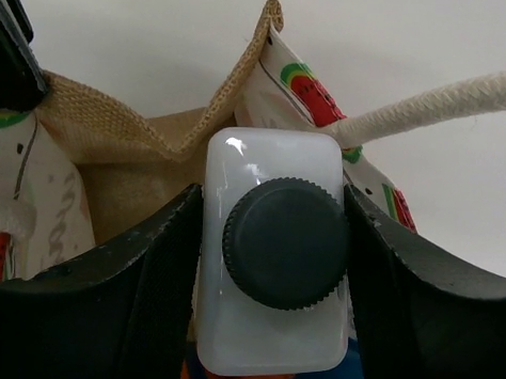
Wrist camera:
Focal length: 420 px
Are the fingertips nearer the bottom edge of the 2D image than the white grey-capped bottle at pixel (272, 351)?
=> No.
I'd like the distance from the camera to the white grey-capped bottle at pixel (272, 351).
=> Roughly 12.1 centimetres from the viewpoint.
